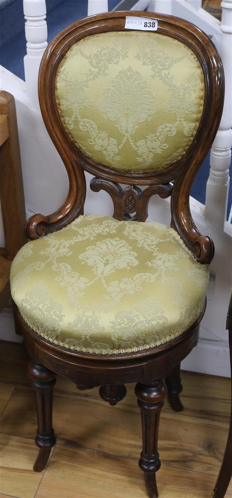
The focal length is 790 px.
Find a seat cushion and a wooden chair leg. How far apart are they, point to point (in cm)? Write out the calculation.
Seat cushion: at (109, 284), depth: about 179.5 cm
Wooden chair leg: at (42, 411), depth: about 197.0 cm
Difference in the image plane: about 36.6 cm
Depth difference = 197.0 - 179.5 = 17.5 cm
Total distance = sqrt(difference in the image plane^2 + depth difference^2) = sqrt(36.6^2 + 17.5^2) = 40.6 cm
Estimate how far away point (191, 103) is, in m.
1.87
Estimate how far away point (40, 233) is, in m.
1.98
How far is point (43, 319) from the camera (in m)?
1.76
